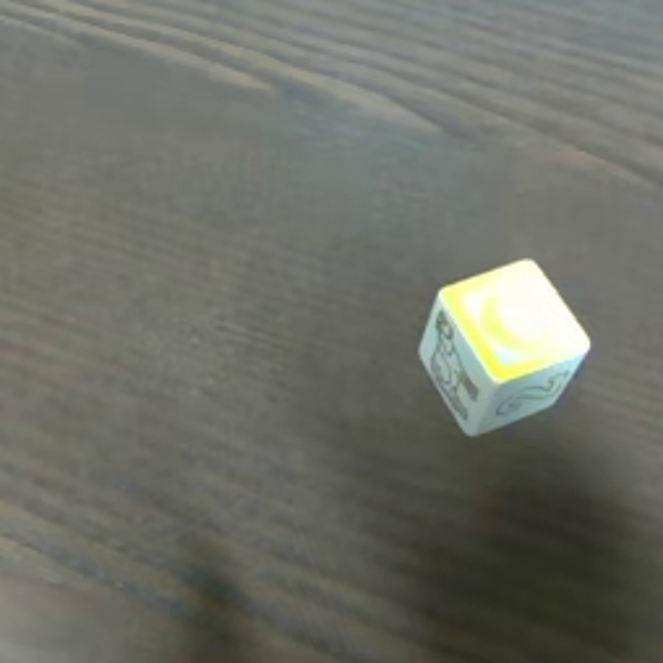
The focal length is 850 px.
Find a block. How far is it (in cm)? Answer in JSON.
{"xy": [505, 343], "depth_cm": 20.8}
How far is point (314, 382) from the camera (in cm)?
23.2
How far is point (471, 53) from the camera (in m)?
0.32
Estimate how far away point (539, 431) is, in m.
0.23
